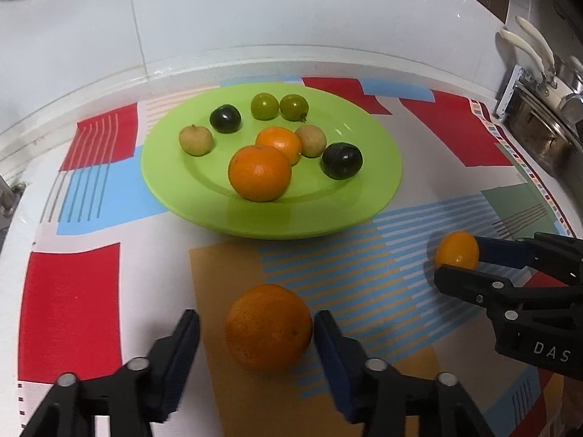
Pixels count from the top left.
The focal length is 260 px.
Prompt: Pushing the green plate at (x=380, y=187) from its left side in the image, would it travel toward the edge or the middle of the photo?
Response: the edge

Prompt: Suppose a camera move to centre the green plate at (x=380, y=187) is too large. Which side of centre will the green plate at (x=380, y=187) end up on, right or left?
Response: left

